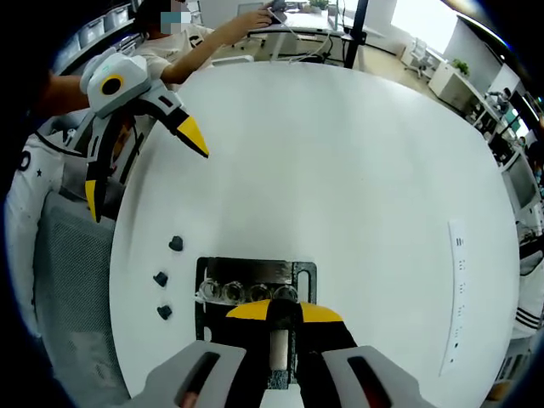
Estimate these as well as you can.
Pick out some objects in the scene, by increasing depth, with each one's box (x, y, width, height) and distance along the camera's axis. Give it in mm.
1. small black cap: [157, 305, 16, 15], 166 mm
2. small black cap: [153, 271, 15, 16], 180 mm
3. small black cap: [168, 235, 16, 17], 193 mm

